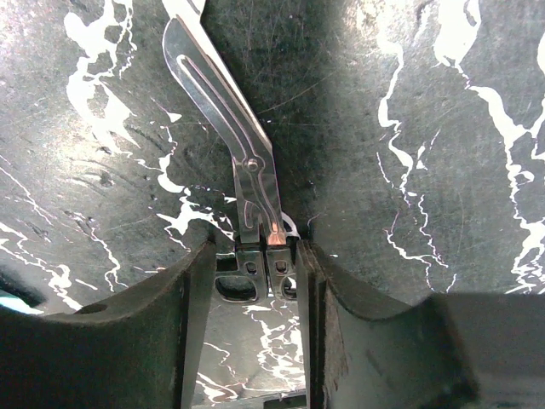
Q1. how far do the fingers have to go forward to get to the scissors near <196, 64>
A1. 0.010 m

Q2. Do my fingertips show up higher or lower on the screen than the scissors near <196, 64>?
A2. lower

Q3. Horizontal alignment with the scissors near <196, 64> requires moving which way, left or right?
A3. left

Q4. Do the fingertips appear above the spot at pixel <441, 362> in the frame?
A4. yes

